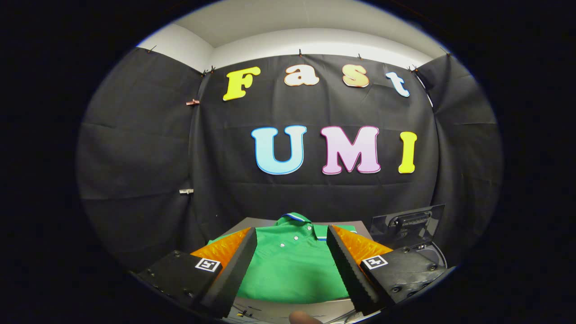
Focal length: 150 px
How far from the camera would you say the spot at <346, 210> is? About 857 mm from the camera.
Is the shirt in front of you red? No, the shirt in front of you is green.
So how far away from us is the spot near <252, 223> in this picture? Its depth is about 443 mm.
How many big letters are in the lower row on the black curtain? Three letters
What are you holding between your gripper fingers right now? Nothing
